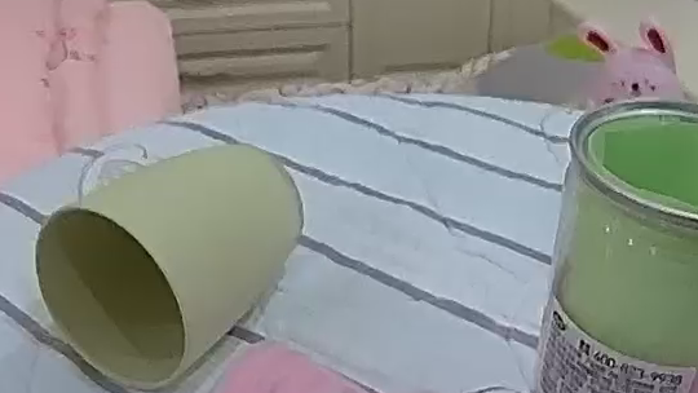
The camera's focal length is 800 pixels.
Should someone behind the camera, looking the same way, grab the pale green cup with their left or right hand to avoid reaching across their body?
left
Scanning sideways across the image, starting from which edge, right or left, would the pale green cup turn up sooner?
left
